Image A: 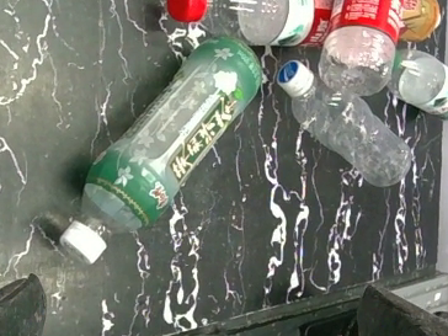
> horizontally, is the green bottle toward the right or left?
left
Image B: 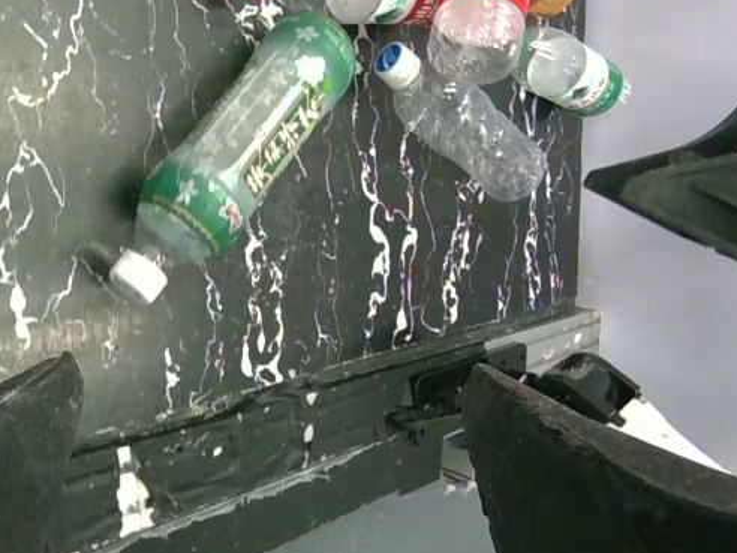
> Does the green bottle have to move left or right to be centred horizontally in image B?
right
